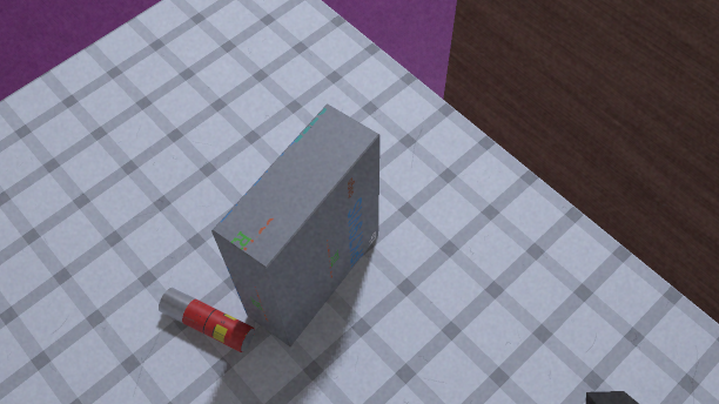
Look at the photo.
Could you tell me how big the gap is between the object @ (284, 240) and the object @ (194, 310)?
0.005 meters
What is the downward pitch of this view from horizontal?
61 degrees
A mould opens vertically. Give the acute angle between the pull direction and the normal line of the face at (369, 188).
90 degrees
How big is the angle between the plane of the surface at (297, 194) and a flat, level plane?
0 degrees
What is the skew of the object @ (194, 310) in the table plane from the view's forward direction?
62 degrees
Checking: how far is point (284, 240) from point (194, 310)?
0.135 meters
